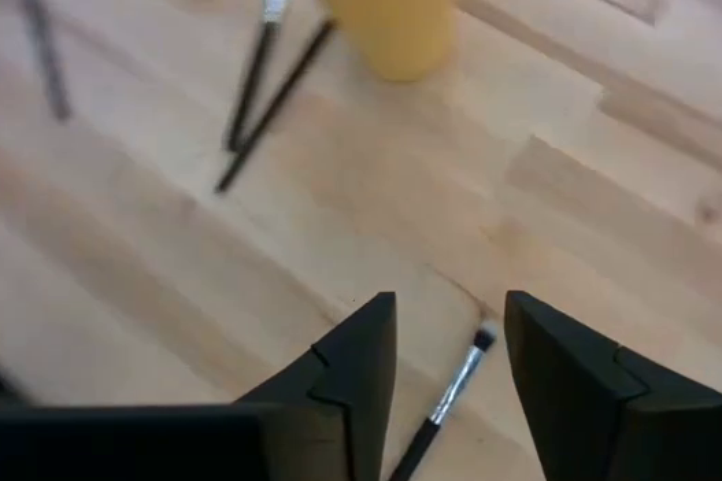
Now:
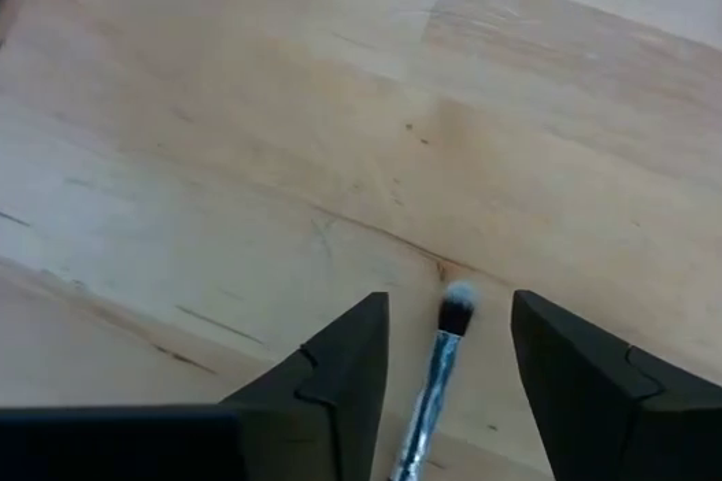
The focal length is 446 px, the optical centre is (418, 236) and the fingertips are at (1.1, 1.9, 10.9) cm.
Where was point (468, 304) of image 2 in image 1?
[493, 334]
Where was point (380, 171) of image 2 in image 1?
[460, 250]
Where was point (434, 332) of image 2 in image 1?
[469, 346]
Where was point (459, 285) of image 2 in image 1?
[490, 322]
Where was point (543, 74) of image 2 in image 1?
[572, 215]
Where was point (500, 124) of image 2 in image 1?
[538, 239]
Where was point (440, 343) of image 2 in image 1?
[469, 352]
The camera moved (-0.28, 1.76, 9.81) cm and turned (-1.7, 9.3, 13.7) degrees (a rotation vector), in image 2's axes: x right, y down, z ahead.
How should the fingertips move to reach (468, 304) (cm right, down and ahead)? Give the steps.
Match in image 1: (493, 334)
Lens distortion: small
Corrected for the turn = (493, 334) rotated by (1.7, -9.3, -13.7) degrees = (439, 307)
Shift in x = 439 - 468 = -29 px
Pixels from centre = 439 - 418 = 21 px
Depth = (focal length · move right - pixels from centre · move ahead) / shift = (446 · (-0.28) - 21 · 9.81) / (-29) = (-124.88 - 206.01) / (-29) = -330.89 / (-29) = 11.4 cm
Right of the camera = (x - centre x) · depth / focal length = (468 - 418) · 11.4 / 446 = 1.3 cm
Down from the camera = (y - centre y) · depth / focal length = (304 - 236) · 11.4 / 446 = 1.7 cm
From the fingertips = (right, down, depth) - fingertips = (1.3, 1.7, 11.4) - (1.1, 1.9, 10.9) = (0.2, -0.2, 0.5) cm
Between the fingers? yes
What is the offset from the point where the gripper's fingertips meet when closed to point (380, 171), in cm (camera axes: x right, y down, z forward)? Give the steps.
Match in image 1: (460, 250)
Lens distortion: small
Corrected for the turn = (460, 250) rotated by (1.7, -9.3, -13.7) degrees = (389, 235)
Shift in y = 235 - 171 = 64 px
Pixels from centre = 235 - 236 = -1 px
Depth = (focal length · move down - pixels from centre · move ahead) / shift = (446 · 1.76 - (-1) · 9.81) / 64 = (784.96 - (-9.81)) / 64 = 794.77 / 64 = 12.4 cm
Right of the camera = (x - centre x) · depth / focal length = (380 - 418) · 12.4 / 446 = -1.1 cm
Down from the camera = (y - centre y) · depth / focal length = (171 - 236) · 12.4 / 446 = -1.8 cm
From the fingertips = (right, down, depth) - fingertips = (-1.1, -1.8, 12.4) - (1.1, 1.9, 10.9) = (-2.2, -3.7, 1.5) cm
Between the fingers? no
